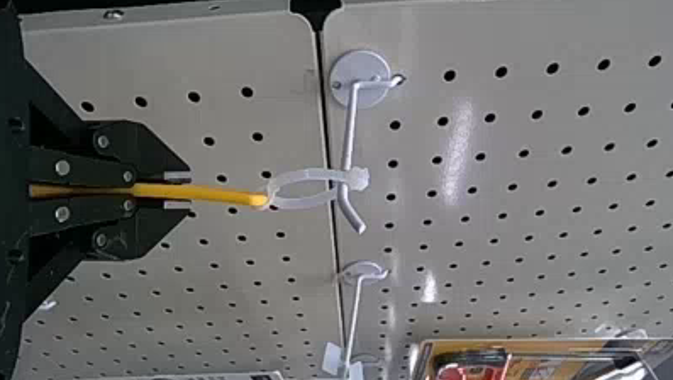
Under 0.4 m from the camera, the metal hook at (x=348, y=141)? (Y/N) Y
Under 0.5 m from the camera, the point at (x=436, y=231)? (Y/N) Y
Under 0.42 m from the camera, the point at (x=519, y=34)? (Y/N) Y
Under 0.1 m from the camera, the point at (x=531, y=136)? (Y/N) N
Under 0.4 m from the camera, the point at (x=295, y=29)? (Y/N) Y
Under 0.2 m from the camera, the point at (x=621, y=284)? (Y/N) N
